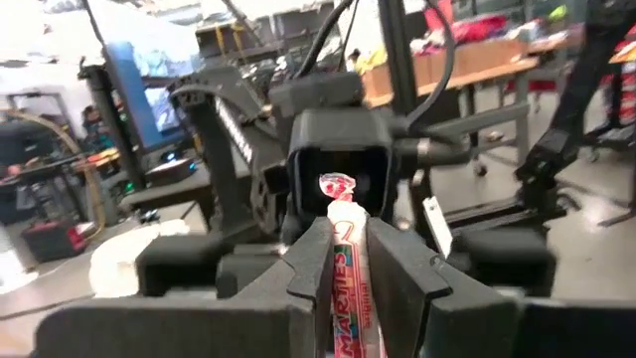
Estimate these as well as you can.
The thin pink-red wrapped candy stick seen at (x=348, y=273) is at a depth of 0.10 m.
Measured from the camera, pixel (x=579, y=256) is 1.73 m away.
Judging by eye, pixel (x=555, y=69) is 3.40 m from the camera.
The nearer to the camera, of pixel (x=211, y=32) and pixel (x=516, y=82), is pixel (x=516, y=82).
Of the two, pixel (x=185, y=182) and pixel (x=614, y=149), the one nearest the camera is pixel (x=185, y=182).
From the viewpoint of this photo, pixel (x=159, y=104) is 1.02 m away.
